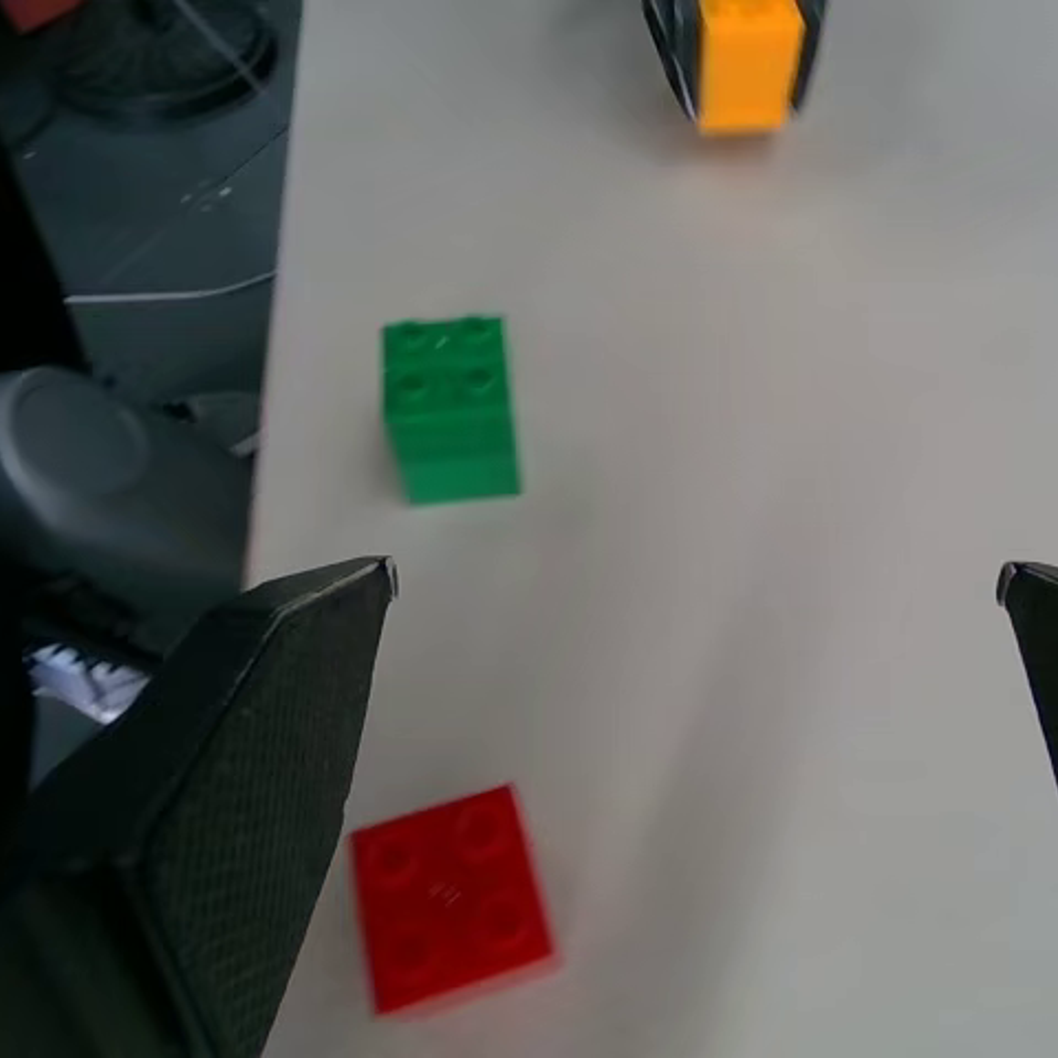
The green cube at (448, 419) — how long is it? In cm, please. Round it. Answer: 5
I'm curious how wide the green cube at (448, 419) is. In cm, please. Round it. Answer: 3
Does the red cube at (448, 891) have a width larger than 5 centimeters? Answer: Nope.
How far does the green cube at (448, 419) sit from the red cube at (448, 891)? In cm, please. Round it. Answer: 11
